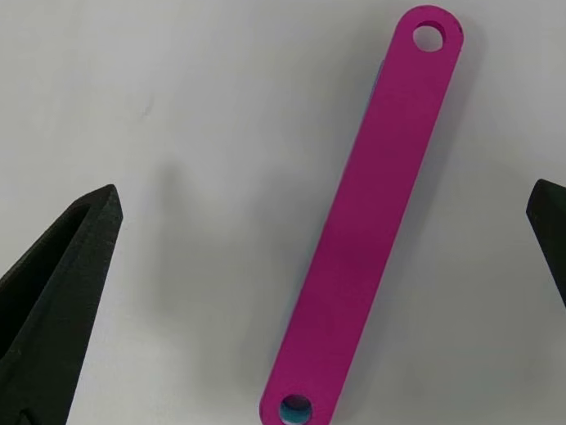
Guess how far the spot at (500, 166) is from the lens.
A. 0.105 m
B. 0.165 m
B

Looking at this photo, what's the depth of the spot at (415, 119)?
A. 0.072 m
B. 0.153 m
B

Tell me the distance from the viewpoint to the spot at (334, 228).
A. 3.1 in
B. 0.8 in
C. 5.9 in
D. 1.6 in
C

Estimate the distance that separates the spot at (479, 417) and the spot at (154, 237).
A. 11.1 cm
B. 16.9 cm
A

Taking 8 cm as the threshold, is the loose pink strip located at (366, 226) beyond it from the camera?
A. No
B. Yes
B

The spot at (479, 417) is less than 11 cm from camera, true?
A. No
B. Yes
A

